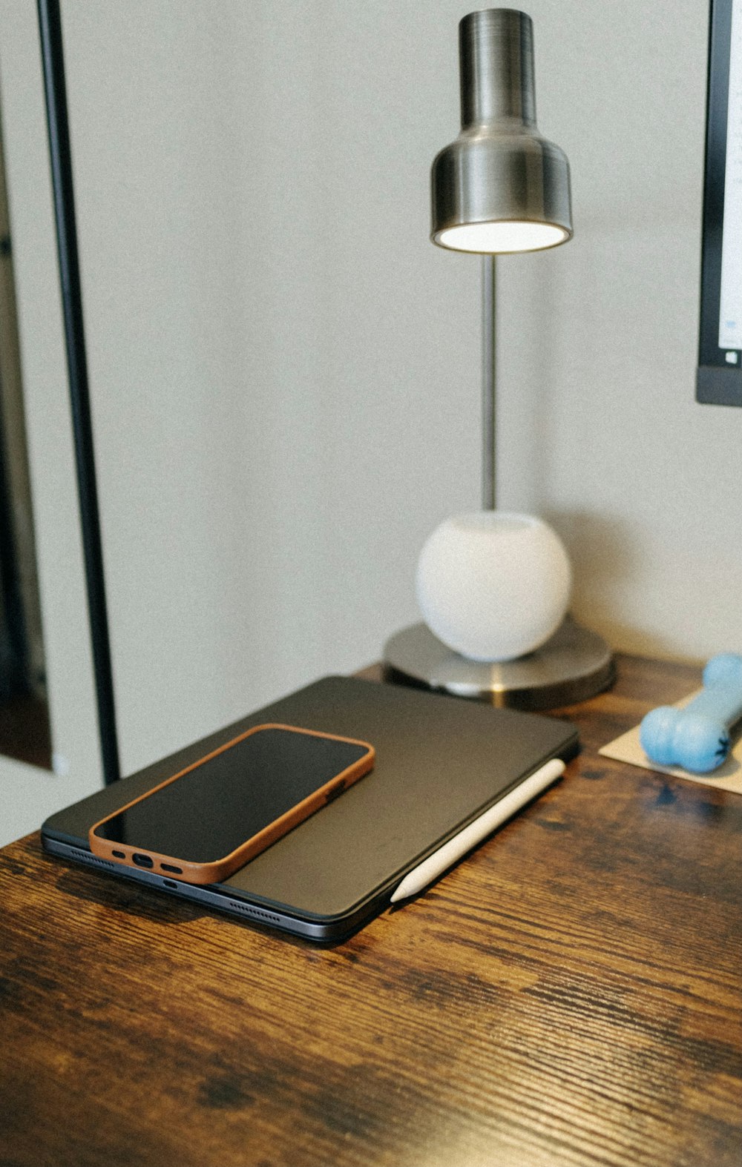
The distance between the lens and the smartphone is 34 inches.
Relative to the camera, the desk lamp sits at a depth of 42 inches.
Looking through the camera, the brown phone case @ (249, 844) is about 33 inches away.
